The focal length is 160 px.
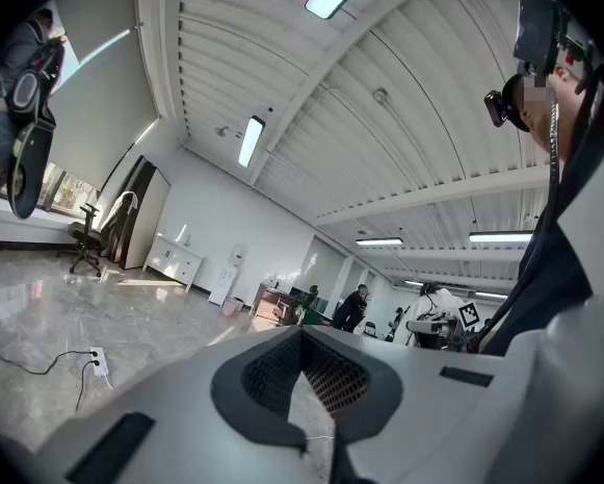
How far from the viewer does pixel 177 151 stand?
2962mm

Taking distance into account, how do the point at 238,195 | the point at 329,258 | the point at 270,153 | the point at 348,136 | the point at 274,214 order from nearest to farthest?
the point at 348,136 < the point at 270,153 < the point at 238,195 < the point at 274,214 < the point at 329,258

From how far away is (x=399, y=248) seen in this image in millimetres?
4112

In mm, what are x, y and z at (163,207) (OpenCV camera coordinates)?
(-3126, -820, 2854)

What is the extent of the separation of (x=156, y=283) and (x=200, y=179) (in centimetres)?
251.9

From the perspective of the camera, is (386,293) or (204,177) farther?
(386,293)

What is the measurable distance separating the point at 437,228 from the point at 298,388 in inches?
140.04

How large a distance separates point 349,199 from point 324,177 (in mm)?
708

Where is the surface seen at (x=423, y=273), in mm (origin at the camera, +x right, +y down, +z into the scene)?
(4356, 1069, 4721)

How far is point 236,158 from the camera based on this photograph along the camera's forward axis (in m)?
3.228

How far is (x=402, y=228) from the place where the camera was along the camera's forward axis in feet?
10.395

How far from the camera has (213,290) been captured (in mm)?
2943

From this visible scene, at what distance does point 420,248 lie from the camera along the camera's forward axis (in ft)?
11.655

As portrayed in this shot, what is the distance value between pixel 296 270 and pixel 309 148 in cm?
315.5

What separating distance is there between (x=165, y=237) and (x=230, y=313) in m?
1.970

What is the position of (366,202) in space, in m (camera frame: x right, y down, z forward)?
(1.266, -0.788, 2.932)

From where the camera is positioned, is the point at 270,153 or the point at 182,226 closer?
the point at 270,153

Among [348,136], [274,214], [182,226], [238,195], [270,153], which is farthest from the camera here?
[274,214]

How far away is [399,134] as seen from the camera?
4.820ft

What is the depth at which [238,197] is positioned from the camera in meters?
3.742

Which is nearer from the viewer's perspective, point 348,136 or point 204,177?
point 348,136

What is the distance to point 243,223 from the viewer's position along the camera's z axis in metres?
3.782

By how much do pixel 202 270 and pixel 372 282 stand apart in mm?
5734
